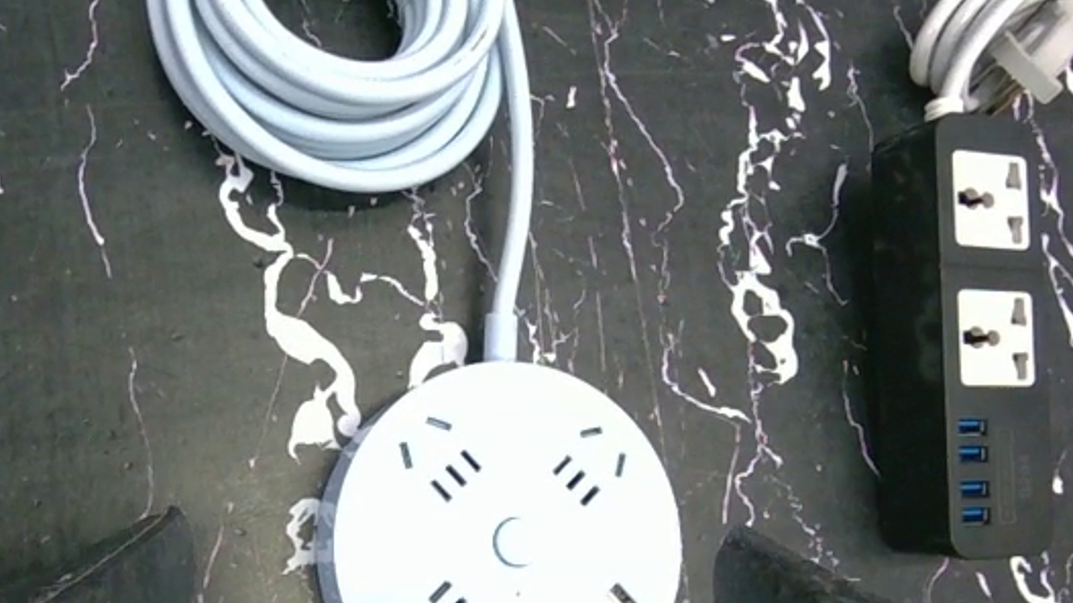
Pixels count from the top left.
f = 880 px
**After rotating the frame by 180°, which direction from the black power strip, left or right, would you look to find the round white socket? Answer in JSON.**
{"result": "right"}

**A graduated filter darkens the photo progressively toward its bottom edge. Which of the black power strip or the round white socket gets darkened more? Answer in JSON.**
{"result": "the round white socket"}

**If the black power strip were pushed to the left in the image, would it end up nearer the photo's centre? Answer in JSON.**
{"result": "yes"}

